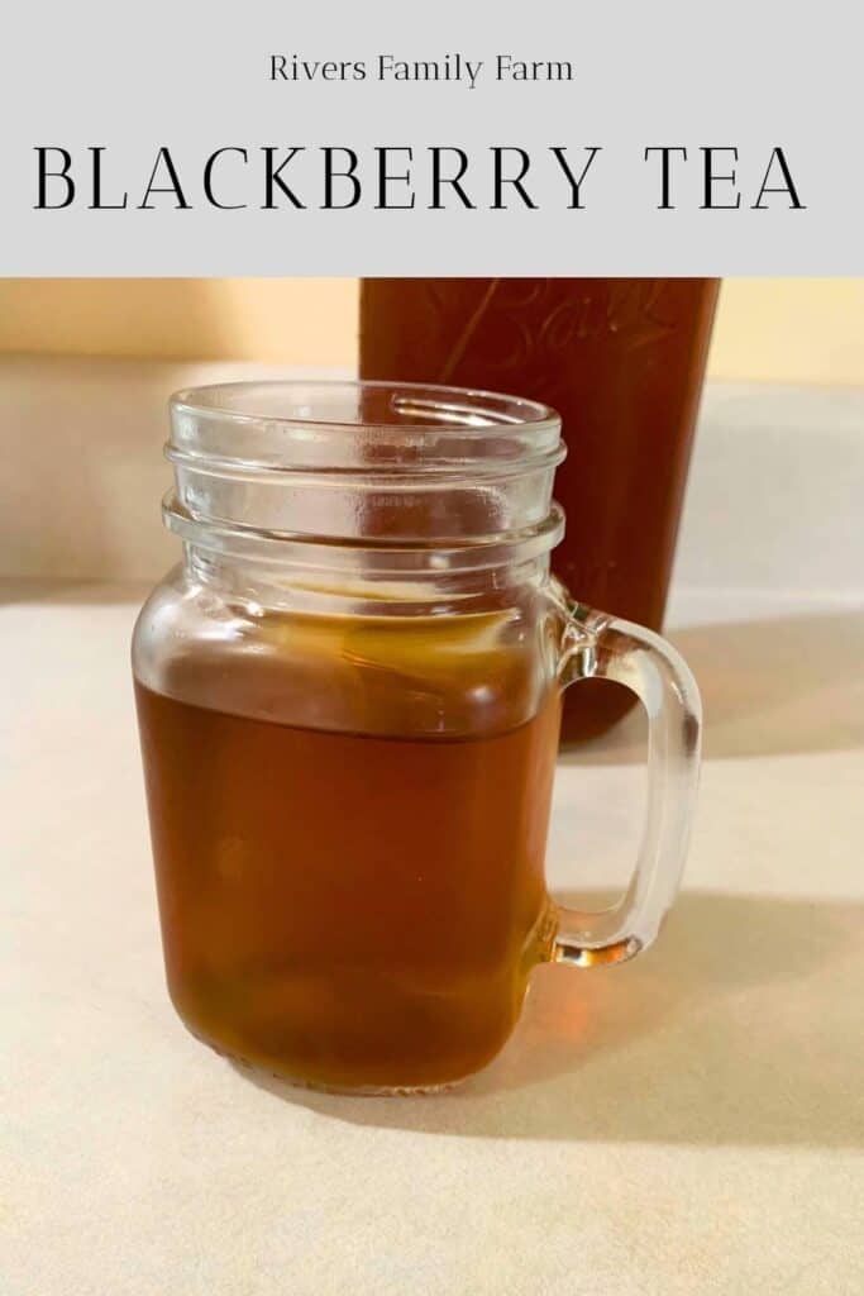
the clear glass mug at x=376, y=730 to the glass mug handle at x=663, y=780 straight line = 6.2 cm
range the glass jar lip at x=399, y=401 to pixel x=466, y=1110 = 14.2 cm
pixel x=189, y=958 to pixel x=252, y=838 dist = 3.1 cm
the clear glass mug at x=376, y=730 camera depth = 28.6 cm
